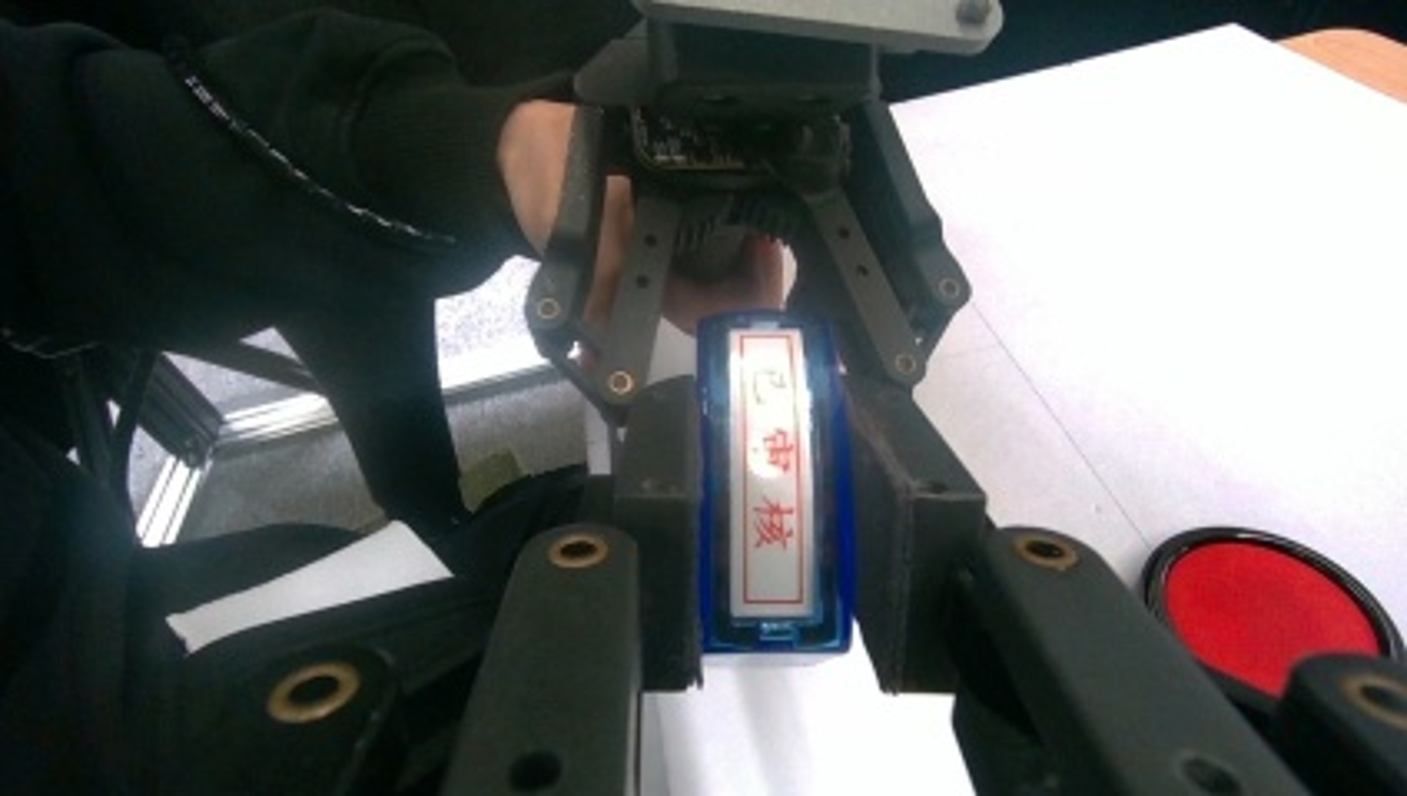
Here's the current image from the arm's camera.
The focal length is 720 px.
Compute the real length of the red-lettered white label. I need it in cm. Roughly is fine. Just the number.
3
